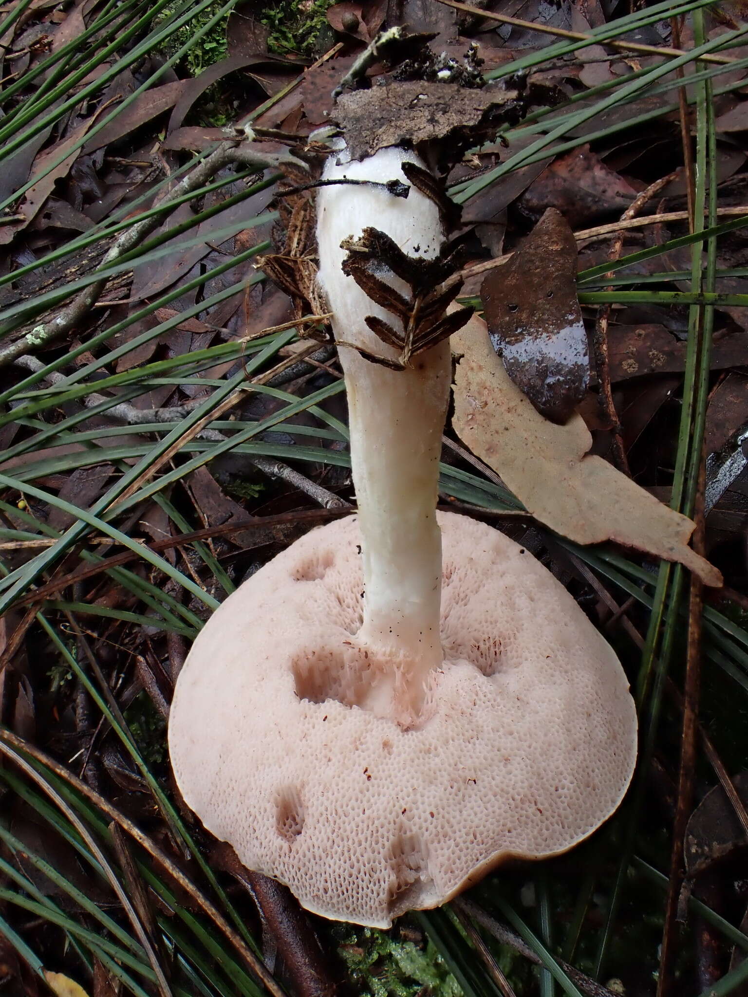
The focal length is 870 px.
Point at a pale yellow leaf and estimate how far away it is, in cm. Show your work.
Position in the image: (557, 465)
Edge pixels: (452, 349), (719, 584)
Size in the image = sqrt((719 - 452)^2 + (584 - 349)^2) = 356 px
Real size: about 7.9 cm
Depth = focal length * real size / size in the image = 870 * 7.9 / 356 = 19.3 cm
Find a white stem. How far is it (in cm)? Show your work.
Position in the image: (389, 436)
Edge pixels: (373, 156), (413, 723)
Size in the image = sqrt((413 - 373)^2 + (723 - 156)^2) = 568 px
Real size: about 9.1 cm
Depth = focal length * real size / size in the image = 870 * 9.1 / 568 = 13.9 cm
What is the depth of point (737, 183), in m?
0.230
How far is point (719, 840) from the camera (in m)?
0.160
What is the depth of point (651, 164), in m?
0.249
